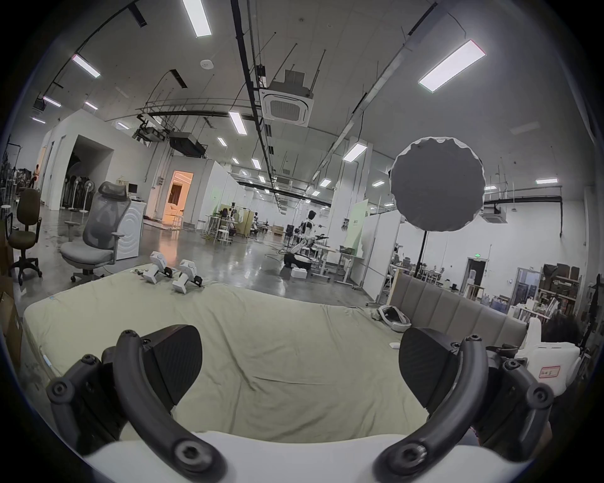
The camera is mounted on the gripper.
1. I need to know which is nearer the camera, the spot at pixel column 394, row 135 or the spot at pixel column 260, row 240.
the spot at pixel column 394, row 135
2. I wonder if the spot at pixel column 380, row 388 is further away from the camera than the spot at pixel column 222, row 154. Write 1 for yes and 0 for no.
0
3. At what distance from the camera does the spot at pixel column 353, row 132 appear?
approximately 5.81m
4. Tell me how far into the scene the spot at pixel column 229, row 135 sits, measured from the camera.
approximately 6.63m
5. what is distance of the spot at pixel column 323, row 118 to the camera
approximately 5.47m
